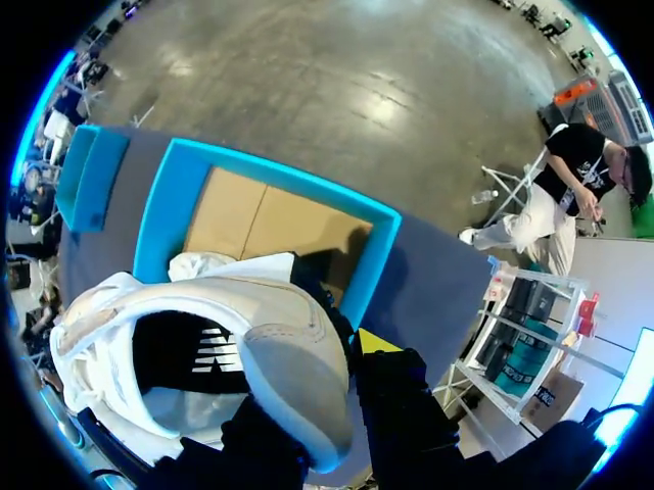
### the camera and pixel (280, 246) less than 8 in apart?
No

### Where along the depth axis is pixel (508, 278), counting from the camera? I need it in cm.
101.0 cm

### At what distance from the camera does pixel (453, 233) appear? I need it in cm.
123.8 cm

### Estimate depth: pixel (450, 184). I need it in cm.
122.0 cm

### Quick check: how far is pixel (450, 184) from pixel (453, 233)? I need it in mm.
320 mm

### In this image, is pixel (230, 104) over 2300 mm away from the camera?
No

